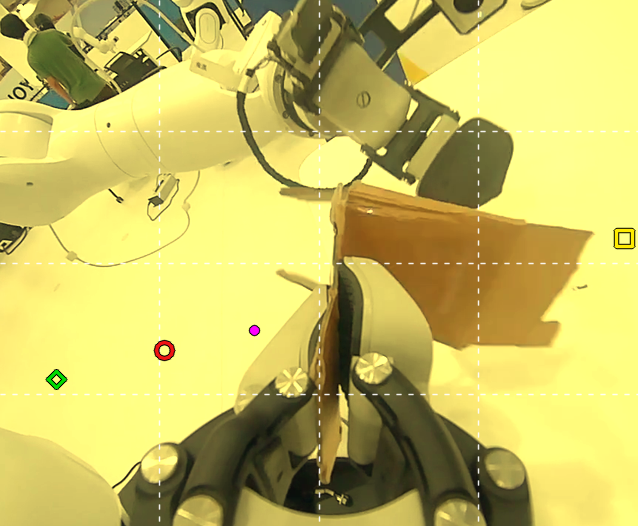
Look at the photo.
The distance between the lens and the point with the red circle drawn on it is 1.80 m.
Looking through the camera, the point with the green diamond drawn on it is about 2.15 m away.
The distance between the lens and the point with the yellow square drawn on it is 0.31 m.
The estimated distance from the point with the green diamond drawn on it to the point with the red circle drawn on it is 0.97 m.
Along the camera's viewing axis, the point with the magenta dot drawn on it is 1.56 m out.
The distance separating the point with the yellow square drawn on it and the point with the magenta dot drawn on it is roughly 1.40 m.
